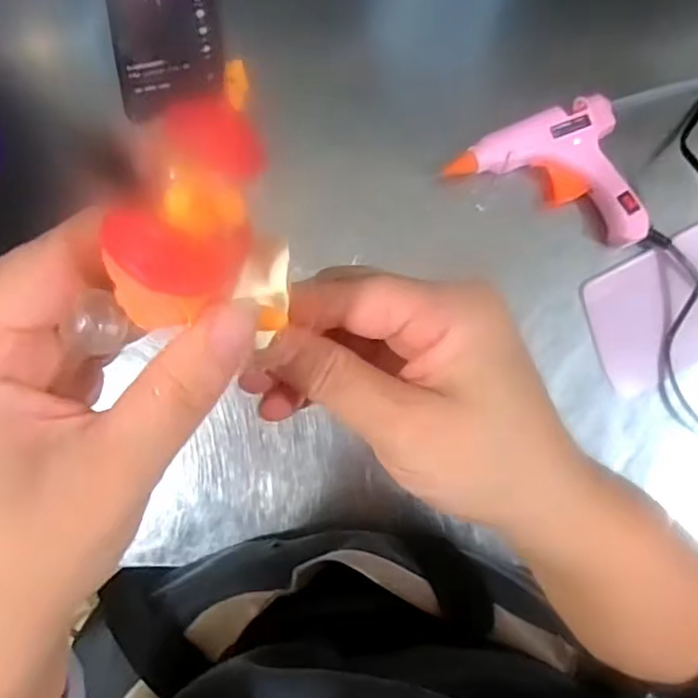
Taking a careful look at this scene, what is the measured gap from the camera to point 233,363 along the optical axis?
0.166m

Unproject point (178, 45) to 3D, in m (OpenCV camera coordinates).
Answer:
(-0.123, -0.219, 0.476)

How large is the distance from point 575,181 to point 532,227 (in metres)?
0.042

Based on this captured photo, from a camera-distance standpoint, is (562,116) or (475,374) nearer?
(475,374)

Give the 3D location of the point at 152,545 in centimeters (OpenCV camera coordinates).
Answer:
(-13.9, 13.9, 46.2)

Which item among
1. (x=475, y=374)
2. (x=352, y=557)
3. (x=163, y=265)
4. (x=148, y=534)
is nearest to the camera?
(x=163, y=265)

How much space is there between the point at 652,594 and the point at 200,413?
15.8cm

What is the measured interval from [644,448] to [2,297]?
449 mm

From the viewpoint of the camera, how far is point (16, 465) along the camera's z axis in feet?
0.508

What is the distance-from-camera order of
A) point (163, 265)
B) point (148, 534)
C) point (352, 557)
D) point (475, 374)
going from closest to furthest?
point (163, 265) → point (475, 374) → point (352, 557) → point (148, 534)

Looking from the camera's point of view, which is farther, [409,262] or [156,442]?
[409,262]

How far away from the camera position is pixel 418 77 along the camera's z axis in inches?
22.54

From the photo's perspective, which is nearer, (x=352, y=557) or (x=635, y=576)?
(x=635, y=576)

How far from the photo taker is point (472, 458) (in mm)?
196

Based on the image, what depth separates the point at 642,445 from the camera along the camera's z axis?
19.07 inches

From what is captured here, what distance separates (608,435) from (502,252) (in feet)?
0.497

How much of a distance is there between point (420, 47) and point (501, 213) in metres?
0.181

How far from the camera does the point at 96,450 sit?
6.29 inches

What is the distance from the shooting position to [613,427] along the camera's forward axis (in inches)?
19.02

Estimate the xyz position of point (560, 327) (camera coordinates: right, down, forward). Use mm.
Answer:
(150, -16, 481)

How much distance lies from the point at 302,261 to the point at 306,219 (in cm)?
3.0

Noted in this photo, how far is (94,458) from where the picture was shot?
0.159 meters

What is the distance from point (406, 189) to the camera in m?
0.481
